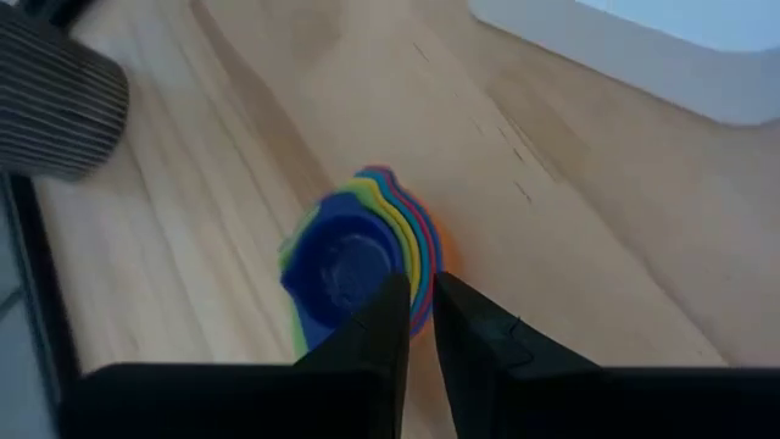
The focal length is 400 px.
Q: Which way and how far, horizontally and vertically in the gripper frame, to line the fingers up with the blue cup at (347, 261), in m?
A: You'd move 0.031 m to the left and 0.022 m down.
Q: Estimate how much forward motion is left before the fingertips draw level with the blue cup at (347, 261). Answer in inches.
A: Looks like 2.6 in.
